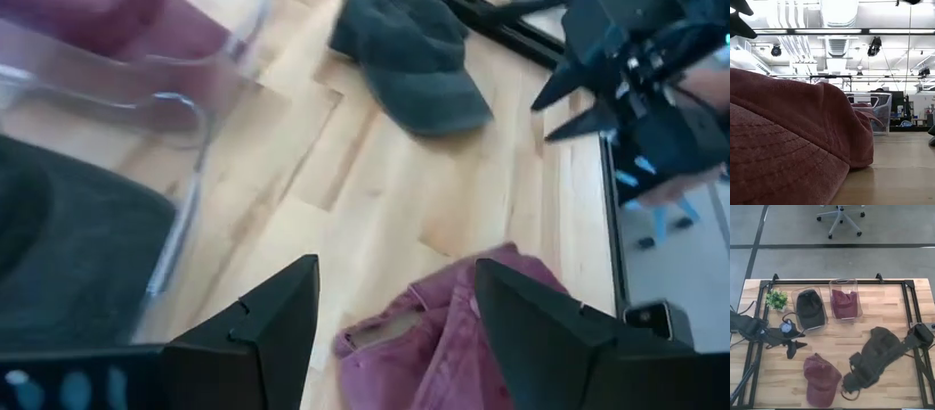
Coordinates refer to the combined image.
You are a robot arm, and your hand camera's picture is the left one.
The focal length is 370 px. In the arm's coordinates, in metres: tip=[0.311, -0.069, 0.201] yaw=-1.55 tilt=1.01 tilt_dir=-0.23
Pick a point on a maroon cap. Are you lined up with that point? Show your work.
Maroon cap: at (394, 307)
Spot straight below the gripper: (282, 385)
Error right in the picture ≈ 0.081 m
Error up in the picture ≈ 0.062 m
Picture right, in the arm's axes = (cos(yaw), sin(yaw)) = (cos(-1.55), sin(-1.55)) = (0.021, -1.000)
Picture up, in the arm's axes = (-sin(yaw), cos(yaw)) = (1.000, 0.021)
Move = error right × picture right + error up × picture up = 0.081 × (0.021, -1.000) + 0.062 × (1.000, 0.021) = (0.064, -0.080) m
Goal = tip + move = (0.311, -0.069) + (0.064, -0.080) = (0.375, -0.149) m
Distance to move = √(0.064² + (-0.080)²) = 0.102 m
Lined up (within 0.02 m)? 0.102 ≥ 0.02, so no
